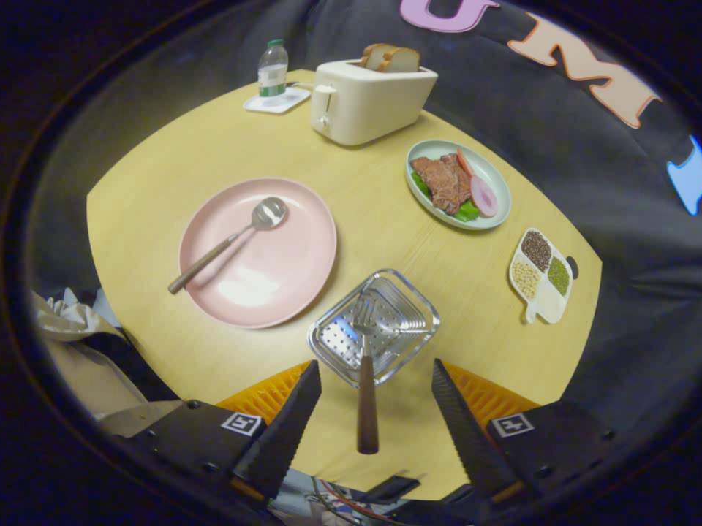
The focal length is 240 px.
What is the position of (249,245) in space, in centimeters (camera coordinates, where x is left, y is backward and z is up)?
(13.5, -29.7, 2.8)

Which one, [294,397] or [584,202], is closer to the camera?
[294,397]

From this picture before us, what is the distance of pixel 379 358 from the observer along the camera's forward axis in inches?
9.93

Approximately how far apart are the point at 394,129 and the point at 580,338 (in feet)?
1.974

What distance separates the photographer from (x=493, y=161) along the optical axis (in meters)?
0.408

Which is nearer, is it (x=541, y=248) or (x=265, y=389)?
(x=265, y=389)

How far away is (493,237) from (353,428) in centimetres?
39.0

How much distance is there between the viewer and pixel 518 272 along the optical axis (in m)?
0.302

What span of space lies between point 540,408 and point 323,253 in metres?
0.271

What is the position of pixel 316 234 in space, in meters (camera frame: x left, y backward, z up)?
(0.044, -0.302, 0.042)

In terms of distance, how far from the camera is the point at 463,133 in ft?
1.414

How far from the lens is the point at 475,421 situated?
0.066 m

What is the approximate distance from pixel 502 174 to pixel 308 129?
1.327 ft

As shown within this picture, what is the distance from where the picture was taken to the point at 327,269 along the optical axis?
271 mm

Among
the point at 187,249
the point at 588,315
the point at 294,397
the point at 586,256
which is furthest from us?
the point at 586,256

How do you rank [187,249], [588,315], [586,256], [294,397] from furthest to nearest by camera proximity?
[586,256] → [588,315] → [187,249] → [294,397]

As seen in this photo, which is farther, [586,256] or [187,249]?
[586,256]

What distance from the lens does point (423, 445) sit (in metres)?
0.227

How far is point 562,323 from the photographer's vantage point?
29.5 cm

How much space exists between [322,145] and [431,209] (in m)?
0.231

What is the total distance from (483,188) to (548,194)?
0.302m

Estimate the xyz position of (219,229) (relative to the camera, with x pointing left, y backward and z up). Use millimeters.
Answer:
(187, -298, 55)

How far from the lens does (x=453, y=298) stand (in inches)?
11.86
